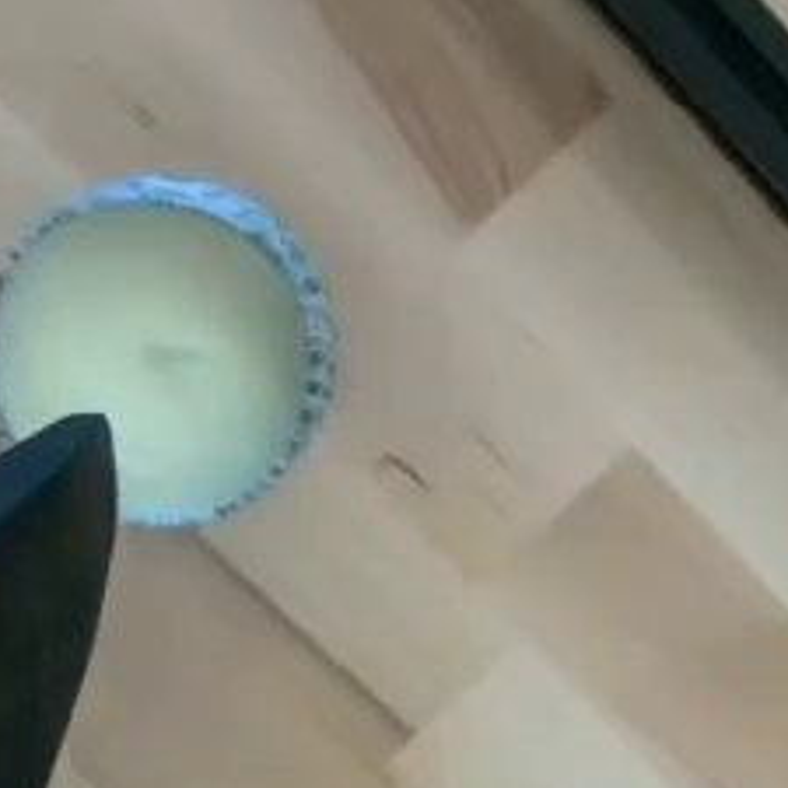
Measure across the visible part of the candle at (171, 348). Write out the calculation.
Real size ~ 5.9 cm
Edge pixels: (19, 248), (306, 437)
Size in the image = sqrt((306 - 19)**2 + (437 - 248)**2) = 344 px
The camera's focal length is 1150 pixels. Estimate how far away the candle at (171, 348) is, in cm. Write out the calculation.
Depth = focal length * real size / size in the image = 1150 * 5.9 / 344 = 19.7 cm
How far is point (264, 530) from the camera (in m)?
0.233
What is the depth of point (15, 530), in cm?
8.2
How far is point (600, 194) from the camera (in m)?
0.228
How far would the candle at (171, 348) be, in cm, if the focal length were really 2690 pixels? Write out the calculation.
Depth = focal length * real size / size in the image = 2690 * 5.9 / 344 = 46.1 cm
